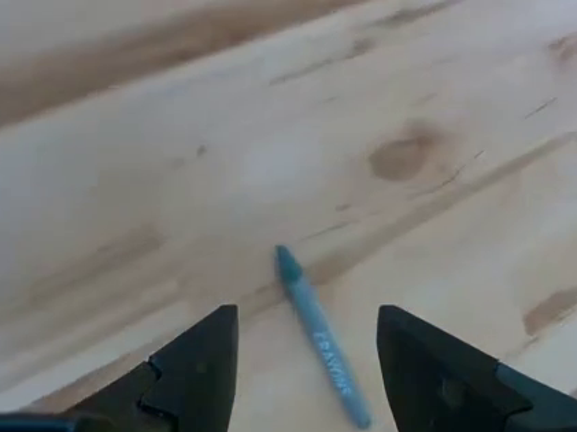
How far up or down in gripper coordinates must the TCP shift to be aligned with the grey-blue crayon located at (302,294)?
Move 0.9 in down.
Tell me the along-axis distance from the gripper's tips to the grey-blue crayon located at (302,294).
Roughly 2.6 in ahead of the tips.
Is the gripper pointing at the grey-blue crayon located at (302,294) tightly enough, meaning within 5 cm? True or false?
true
